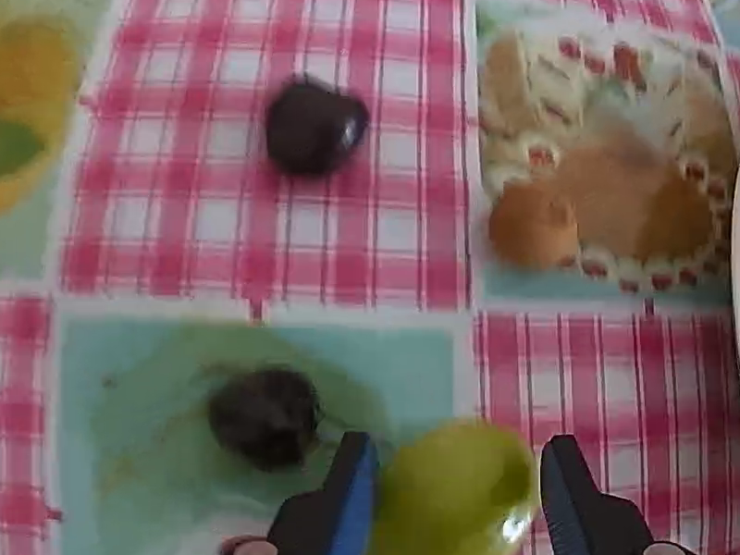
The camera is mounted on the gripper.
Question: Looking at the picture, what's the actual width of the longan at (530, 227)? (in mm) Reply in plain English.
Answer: The true width of the longan at (530, 227) is 25 mm.

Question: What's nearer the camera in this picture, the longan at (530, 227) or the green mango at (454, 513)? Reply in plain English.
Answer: Comparing how far the longan at (530, 227) and the green mango at (454, 513) are from the camera, the nearer is the green mango.

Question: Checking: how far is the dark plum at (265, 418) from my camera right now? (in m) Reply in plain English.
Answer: The camera sees the dark plum at (265, 418) at a depth of 0.124 m.

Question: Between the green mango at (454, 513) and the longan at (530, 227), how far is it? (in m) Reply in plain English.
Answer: The longan at (530, 227) and the green mango at (454, 513) sit about 0.077 m from each other.

